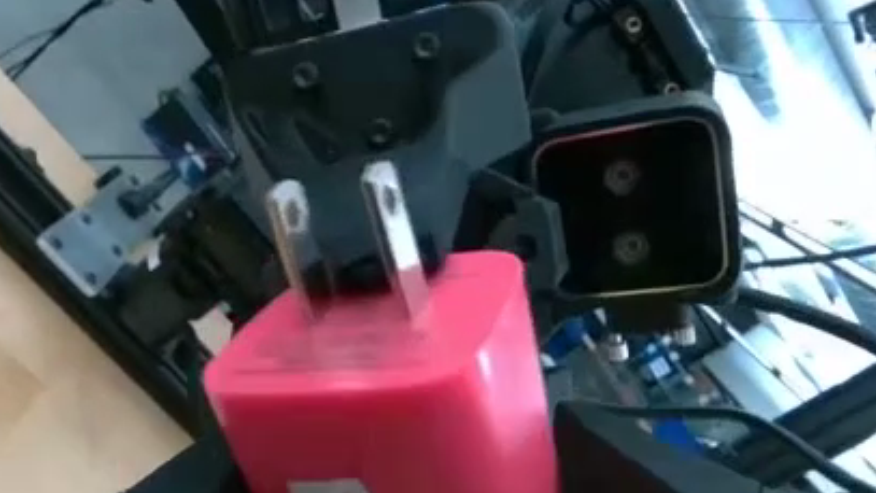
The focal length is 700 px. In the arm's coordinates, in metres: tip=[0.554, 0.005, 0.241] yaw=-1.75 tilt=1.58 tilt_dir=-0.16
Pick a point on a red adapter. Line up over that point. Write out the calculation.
Red adapter: at (377, 397)
Spot straight below the gripper: below the picture
Error right in the picture: about -0.022 m
Error up in the picture: about -0.035 m, after correcting for the viewing angle (in raw pixels, the point is above the landing spot)
Picture right, in the arm's axes = (cos(yaw), sin(yaw)) = (cos(-1.75), sin(-1.75)) = (-0.178, -0.984)
Picture up, in the arm's axes = (-sin(yaw), cos(yaw)) = (0.984, -0.178)
Move = error right * picture right + error up * picture up = -0.022 * (-0.178, -0.984) + (-0.035) * (0.984, -0.178) = (-0.031, 0.028) m
Target = tip + move = (0.554, 0.005) + (-0.031, 0.028) = (0.523, 0.033) m
Length of the move = sqrt((-0.031)^2 + 0.028^2) = 0.042 m
Lined up already (within 0.02 m)? 0.042 >= 0.02, so no
